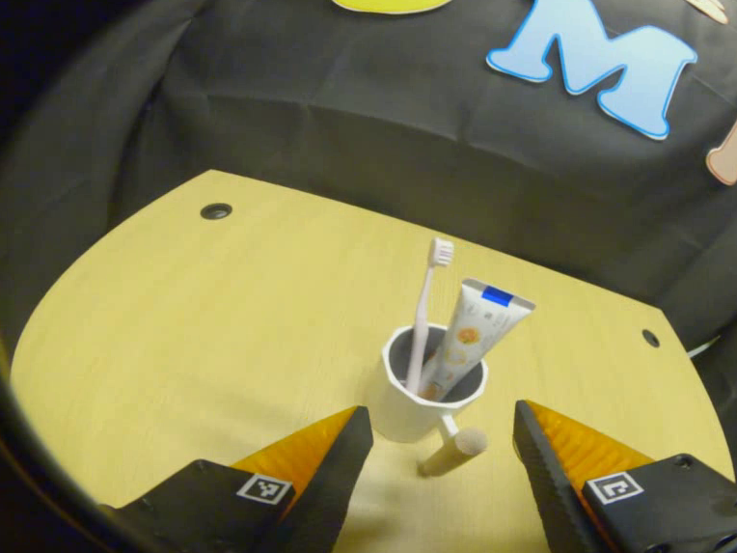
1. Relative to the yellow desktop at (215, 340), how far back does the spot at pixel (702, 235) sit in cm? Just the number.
5.1
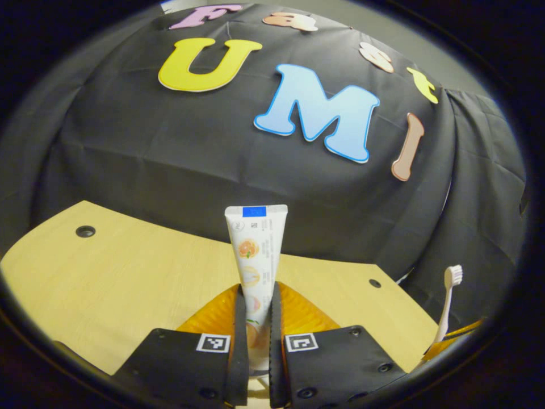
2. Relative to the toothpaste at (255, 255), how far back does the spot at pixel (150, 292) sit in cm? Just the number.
14.6
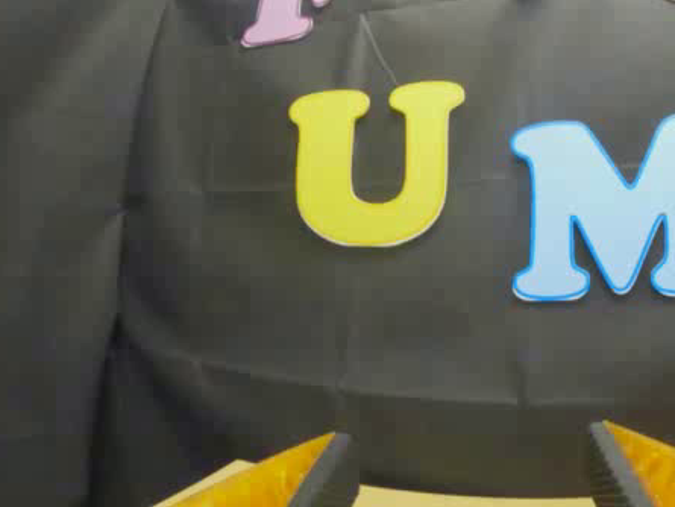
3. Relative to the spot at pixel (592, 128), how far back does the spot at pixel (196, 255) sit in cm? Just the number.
22.8
